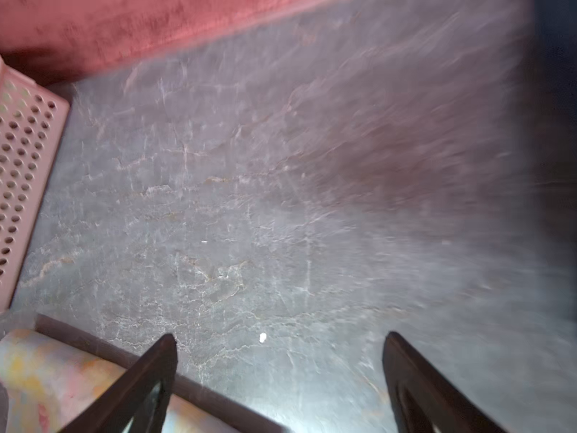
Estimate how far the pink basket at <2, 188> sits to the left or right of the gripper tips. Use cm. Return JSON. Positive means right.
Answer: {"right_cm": -36.8}
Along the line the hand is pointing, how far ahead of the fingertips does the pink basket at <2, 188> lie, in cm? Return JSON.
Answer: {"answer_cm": 24.9}
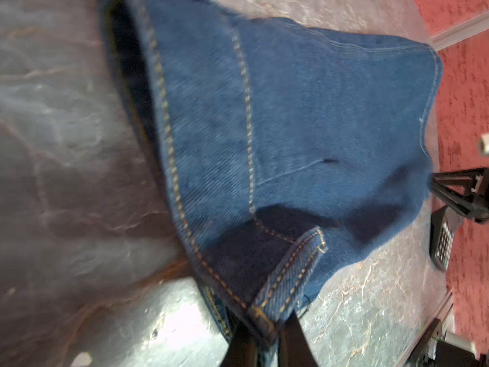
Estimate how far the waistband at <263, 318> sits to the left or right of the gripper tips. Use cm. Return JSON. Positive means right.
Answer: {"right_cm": -0.1}
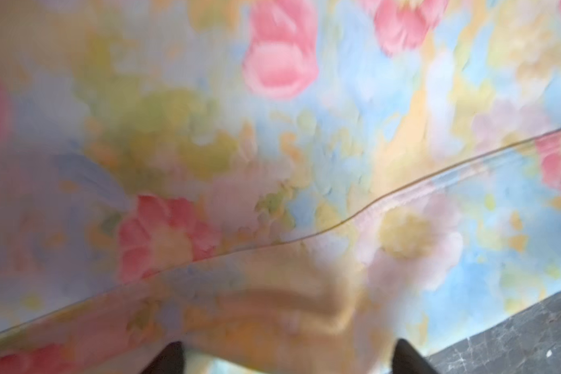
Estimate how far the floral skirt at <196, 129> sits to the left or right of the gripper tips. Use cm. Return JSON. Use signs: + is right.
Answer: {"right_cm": -3.2}
